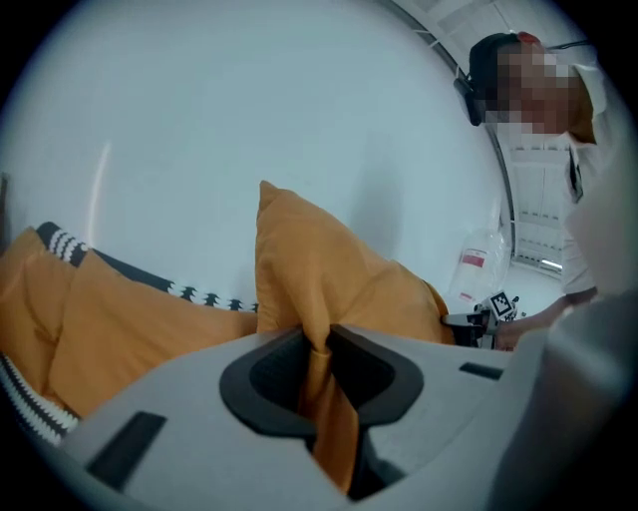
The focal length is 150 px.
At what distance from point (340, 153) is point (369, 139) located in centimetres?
14.0

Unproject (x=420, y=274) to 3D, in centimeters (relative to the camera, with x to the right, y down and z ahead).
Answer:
(53.5, 11.3, 67.8)

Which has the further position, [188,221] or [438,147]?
[438,147]

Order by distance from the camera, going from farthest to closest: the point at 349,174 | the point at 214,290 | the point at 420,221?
the point at 420,221 → the point at 349,174 → the point at 214,290

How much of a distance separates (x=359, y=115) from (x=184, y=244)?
0.683 m

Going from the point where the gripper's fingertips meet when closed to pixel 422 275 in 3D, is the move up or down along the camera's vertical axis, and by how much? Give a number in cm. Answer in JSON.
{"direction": "down", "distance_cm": 6.6}

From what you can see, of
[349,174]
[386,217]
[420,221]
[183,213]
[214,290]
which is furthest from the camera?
[420,221]

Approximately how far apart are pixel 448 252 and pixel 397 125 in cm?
75.6

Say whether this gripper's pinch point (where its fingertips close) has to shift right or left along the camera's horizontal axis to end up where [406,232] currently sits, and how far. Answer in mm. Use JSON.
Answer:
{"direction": "right", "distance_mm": 376}

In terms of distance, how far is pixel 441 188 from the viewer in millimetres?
615

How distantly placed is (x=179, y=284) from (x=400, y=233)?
0.784 m

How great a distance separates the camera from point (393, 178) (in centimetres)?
50.4

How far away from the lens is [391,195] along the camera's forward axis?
0.516 metres

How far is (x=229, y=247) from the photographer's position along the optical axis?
1.241 feet

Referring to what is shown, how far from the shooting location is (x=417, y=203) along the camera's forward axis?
572 mm

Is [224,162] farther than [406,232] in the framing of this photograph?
No

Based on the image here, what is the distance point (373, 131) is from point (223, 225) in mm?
582

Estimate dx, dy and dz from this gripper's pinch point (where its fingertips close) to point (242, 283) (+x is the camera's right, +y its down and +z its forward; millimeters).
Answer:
(-218, 36, 298)

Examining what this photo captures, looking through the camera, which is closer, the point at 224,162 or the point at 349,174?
the point at 224,162

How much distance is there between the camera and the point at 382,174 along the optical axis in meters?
0.484

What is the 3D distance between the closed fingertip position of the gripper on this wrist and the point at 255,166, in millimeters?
410

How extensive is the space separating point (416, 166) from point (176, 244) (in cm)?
91.0

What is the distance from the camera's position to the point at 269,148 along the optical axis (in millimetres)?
354

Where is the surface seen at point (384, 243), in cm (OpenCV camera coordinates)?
(26.4, -3.8, 54.9)

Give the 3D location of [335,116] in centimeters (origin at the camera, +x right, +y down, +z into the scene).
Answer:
(6.4, -43.9, 38.5)

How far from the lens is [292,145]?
371mm

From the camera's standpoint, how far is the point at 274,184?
38.2 cm
